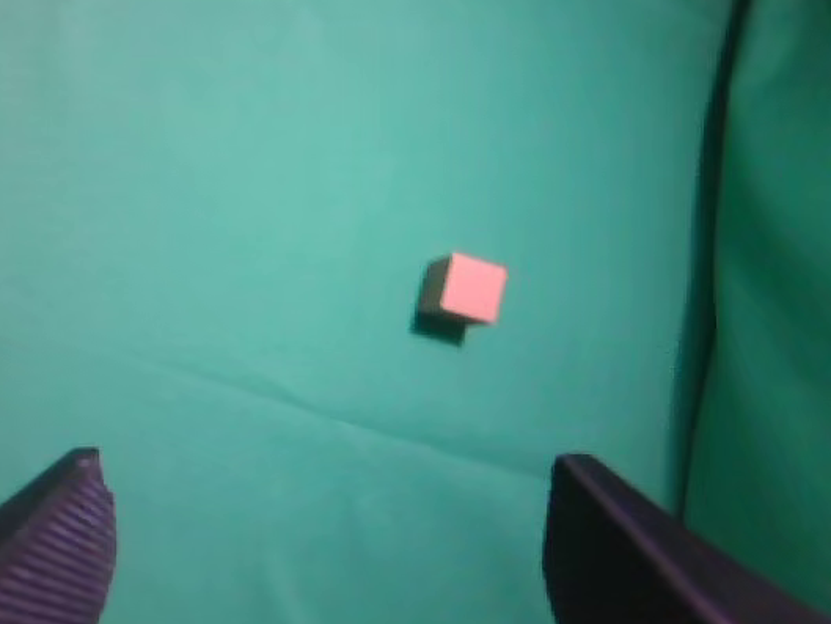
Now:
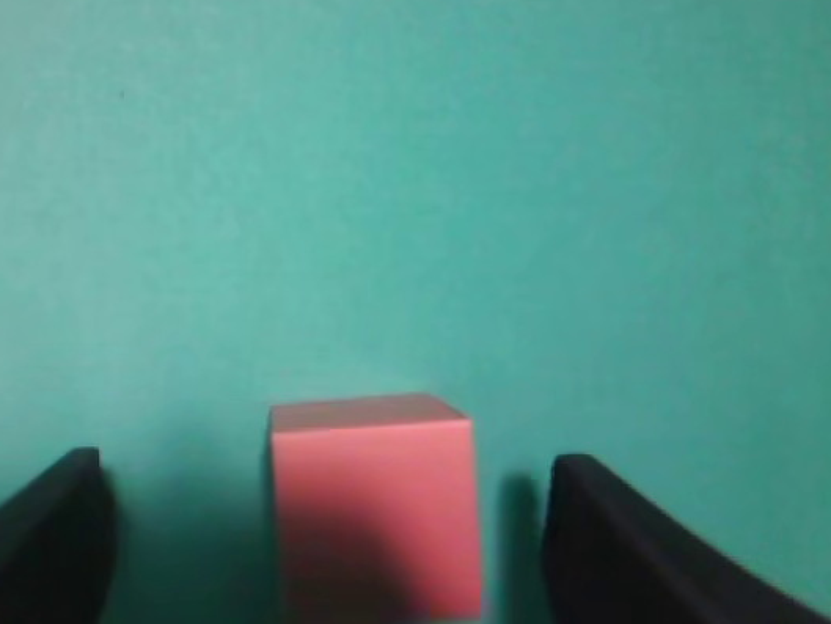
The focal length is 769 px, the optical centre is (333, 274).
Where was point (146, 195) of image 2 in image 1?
[403, 176]
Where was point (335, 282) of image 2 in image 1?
[453, 225]
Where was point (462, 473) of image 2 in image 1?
[494, 278]
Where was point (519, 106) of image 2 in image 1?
[524, 192]
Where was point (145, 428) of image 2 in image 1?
[382, 250]
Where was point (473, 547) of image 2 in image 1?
[492, 299]
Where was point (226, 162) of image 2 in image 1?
[430, 175]
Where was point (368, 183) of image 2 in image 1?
[472, 198]
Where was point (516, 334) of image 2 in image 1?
[504, 264]
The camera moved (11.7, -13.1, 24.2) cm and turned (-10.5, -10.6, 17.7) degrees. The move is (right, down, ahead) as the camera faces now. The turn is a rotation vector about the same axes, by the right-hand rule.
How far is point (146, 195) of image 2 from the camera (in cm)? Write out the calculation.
Match in image 1: (403, 176)
Lens distortion: small
Corrected for the turn = (403, 176) rotated by (10.5, 10.6, -17.7) degrees = (496, -17)
Disparity in x = 496 - 146 = 350 px
Pixels from centre = 496 - 333 = 163 px
Depth = (focal length * move right - pixels from centre * move ahead) / disparity = (769 * 11.7 - 163 * 24.2) / 350 = (8997.3 - 3944.6) / 350 = 5052.7 / 350 = 14.4 cm
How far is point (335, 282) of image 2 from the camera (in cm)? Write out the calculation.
Match in image 1: (453, 225)
Lens distortion: small
Corrected for the turn = (453, 225) rotated by (10.5, 10.6, -17.7) degrees = (564, 16)
Disparity in y = 16 - 282 = -266 px
Pixels from centre = 16 - 274 = -258 px
Depth = (focal length * move down - pixels from centre * move ahead) / disparity = (769 * (-13.1) - (-258) * 24.2) / (-266) = (-10073.9 - (-6243.6)) / (-266) = -3830.3 / (-266) = 14.4 cm
